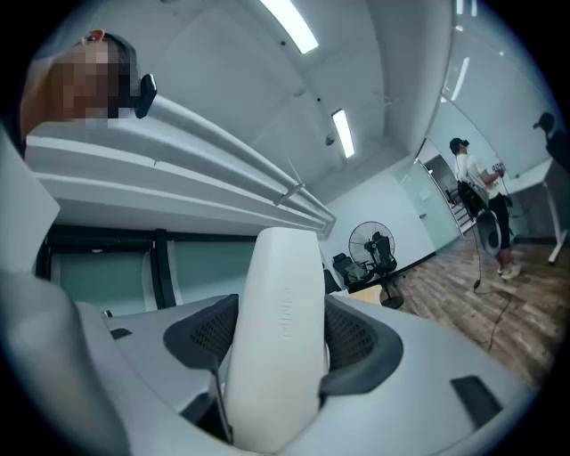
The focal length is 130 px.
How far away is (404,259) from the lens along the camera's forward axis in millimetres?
2328

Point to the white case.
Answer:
(276, 338)

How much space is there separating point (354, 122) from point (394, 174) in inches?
59.67

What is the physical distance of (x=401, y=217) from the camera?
7.937 ft

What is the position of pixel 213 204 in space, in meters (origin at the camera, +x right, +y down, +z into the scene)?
(-0.600, -0.187, 1.044)

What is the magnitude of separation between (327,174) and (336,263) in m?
2.232

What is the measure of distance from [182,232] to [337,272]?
2772mm

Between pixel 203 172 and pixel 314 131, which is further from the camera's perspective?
pixel 314 131

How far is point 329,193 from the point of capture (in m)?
3.332

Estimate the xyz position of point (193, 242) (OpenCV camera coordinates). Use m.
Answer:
(-0.817, 0.143, 1.069)

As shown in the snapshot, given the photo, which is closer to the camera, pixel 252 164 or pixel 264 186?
pixel 252 164

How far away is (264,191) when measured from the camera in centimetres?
124.8

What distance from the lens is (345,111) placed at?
1.804m

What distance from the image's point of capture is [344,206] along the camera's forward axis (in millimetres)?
3125

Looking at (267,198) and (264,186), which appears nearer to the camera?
(264,186)

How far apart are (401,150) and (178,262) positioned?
444.7 centimetres

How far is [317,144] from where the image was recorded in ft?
7.675

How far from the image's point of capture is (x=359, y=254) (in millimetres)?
1940
